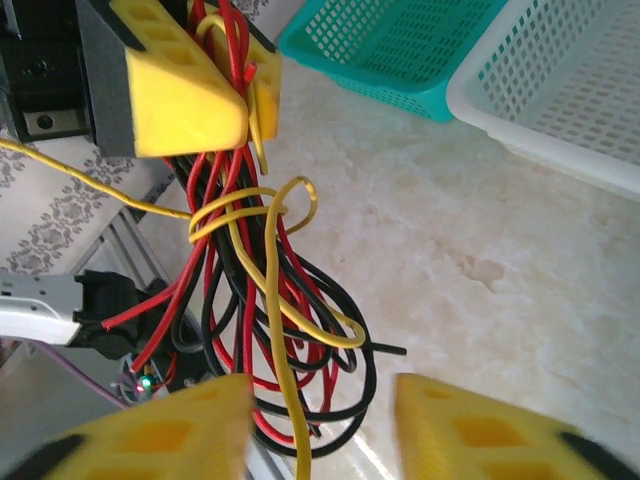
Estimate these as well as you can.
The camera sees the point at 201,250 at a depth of 153 mm.
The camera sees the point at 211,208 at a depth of 143 mm.
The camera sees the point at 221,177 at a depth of 150 mm.
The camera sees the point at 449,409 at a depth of 72 mm.
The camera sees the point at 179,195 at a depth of 673 mm.
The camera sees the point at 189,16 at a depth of 147 mm.
